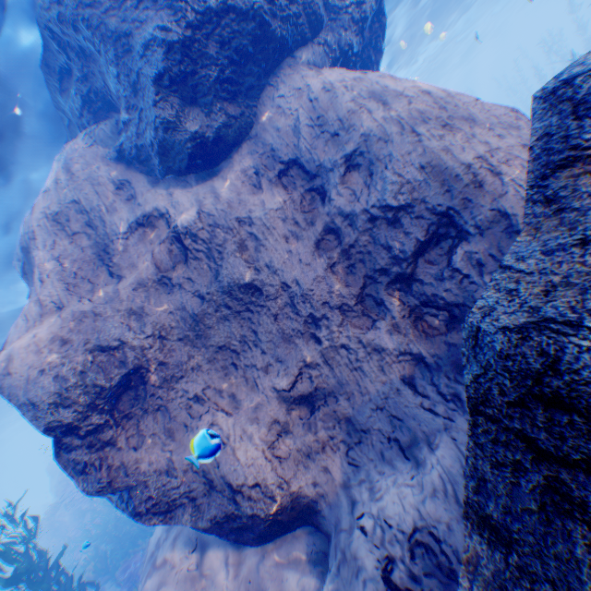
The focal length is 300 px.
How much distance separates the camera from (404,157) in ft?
14.2

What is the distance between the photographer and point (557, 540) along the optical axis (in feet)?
5.16

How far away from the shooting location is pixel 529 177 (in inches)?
86.4

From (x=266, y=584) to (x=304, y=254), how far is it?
4.71 metres

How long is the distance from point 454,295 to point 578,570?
3.08 m

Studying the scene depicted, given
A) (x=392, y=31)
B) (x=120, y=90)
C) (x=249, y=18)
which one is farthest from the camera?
(x=392, y=31)

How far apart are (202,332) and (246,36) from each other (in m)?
5.33

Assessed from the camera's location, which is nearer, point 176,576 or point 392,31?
point 176,576

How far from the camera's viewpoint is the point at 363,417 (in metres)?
4.46

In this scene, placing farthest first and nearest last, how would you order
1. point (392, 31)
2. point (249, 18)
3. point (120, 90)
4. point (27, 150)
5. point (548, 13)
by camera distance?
point (548, 13), point (392, 31), point (27, 150), point (120, 90), point (249, 18)

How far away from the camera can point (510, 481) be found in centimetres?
178

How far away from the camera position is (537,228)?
204cm

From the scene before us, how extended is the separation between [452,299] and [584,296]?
105 inches

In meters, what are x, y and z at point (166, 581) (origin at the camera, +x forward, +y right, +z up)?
(4.37, -1.90, -4.22)

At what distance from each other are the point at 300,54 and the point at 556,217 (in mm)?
6008

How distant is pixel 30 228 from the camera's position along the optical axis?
5852 millimetres

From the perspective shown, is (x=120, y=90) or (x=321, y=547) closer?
(x=321, y=547)

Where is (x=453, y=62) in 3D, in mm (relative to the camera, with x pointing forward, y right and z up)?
(41750, 22375, 32943)

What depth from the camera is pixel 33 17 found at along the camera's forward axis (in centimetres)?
597

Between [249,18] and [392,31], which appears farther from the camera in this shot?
[392,31]

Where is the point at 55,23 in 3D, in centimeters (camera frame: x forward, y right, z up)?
(572, -464, 526)

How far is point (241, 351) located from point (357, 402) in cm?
208

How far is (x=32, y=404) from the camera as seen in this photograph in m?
4.06
